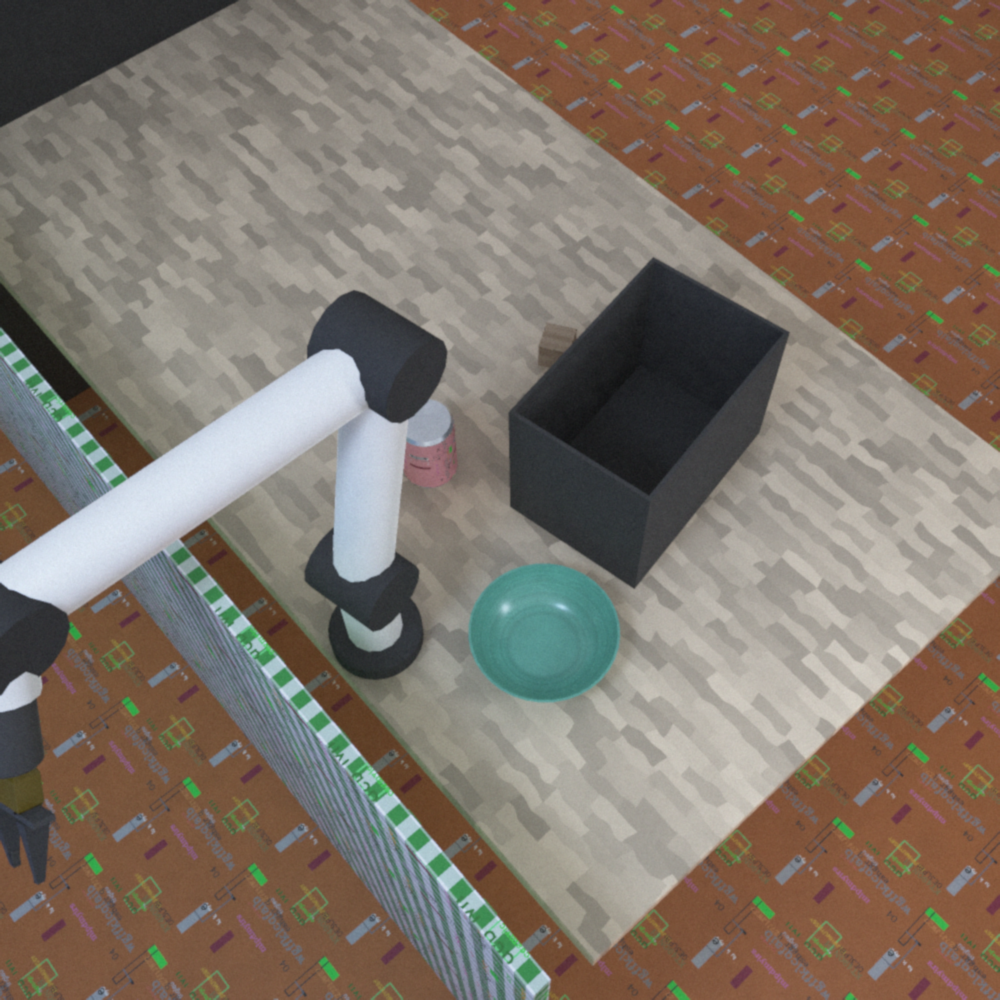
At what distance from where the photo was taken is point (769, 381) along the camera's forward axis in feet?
4.991

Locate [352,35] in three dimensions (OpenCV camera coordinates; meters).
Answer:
(-0.255, -0.803, 2.083)

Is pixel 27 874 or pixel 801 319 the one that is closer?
pixel 801 319

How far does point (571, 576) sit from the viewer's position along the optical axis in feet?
4.921

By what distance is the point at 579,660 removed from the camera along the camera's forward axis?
1480mm

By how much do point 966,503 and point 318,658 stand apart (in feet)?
3.831

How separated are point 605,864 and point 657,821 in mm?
78

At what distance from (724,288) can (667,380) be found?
0.196 m

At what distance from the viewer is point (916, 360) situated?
253.1 cm

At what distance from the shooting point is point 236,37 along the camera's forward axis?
2.085m

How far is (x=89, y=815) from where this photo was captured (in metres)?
2.068

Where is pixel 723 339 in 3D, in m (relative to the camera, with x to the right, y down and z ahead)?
(0.287, -0.206, 1.546)

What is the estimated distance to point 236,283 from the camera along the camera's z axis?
5.915 feet

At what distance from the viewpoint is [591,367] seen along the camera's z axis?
154.6 centimetres

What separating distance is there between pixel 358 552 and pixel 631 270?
0.747m

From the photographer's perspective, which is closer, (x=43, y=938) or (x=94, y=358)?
(x=94, y=358)

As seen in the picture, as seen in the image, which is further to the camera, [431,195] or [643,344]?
[431,195]
